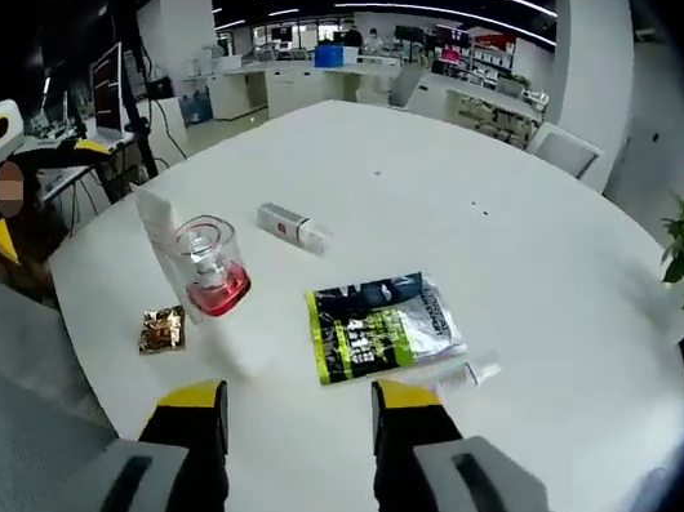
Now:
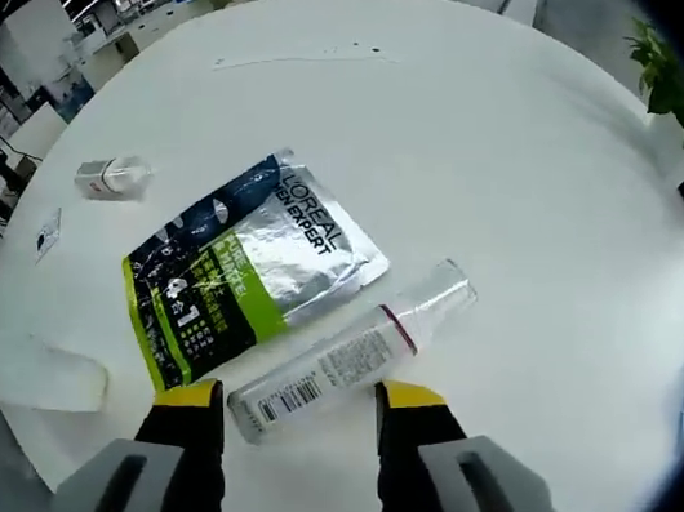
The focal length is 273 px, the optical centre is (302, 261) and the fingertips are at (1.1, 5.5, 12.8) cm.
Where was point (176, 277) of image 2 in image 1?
[355, 319]
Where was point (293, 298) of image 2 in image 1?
[421, 351]
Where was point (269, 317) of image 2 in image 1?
[407, 357]
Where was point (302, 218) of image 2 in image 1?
[432, 314]
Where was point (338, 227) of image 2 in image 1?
[447, 324]
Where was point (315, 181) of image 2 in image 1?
[439, 296]
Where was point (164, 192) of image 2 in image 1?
[338, 259]
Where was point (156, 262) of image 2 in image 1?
[338, 304]
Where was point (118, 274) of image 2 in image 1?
[300, 298]
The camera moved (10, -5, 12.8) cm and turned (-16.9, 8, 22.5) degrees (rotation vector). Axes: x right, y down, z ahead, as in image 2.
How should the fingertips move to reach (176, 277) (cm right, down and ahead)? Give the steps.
In image 1: (355, 319)
Lens distortion: too large to triangulate
Depth ≈ 16.2 cm
Right of the camera ≈ -8.1 cm
Down from the camera ≈ 1.0 cm
Offset = (right, down, depth) - fingertips = (-8.1, 1.0, 16.2) - (1.1, 5.5, 12.8) = (-9.2, -4.5, 3.4) cm
Between the fingers? no
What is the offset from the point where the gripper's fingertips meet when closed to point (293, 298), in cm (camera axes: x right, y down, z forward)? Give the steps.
In image 1: (421, 351)
Lens distortion: too large to triangulate
Depth ≈ 14.2 cm
Right of the camera = (x - centre x) × depth / focal length = (293 - 302) × 14.2 / 273 = -0.5 cm
Down from the camera = (y - centre y) × depth / focal length = (298 - 261) × 14.2 / 273 = 1.9 cm
Offset = (right, down, depth) - fingertips = (-0.5, 1.9, 14.2) - (1.1, 5.5, 12.8) = (-1.6, -3.6, 1.4) cm
Between the fingers? no
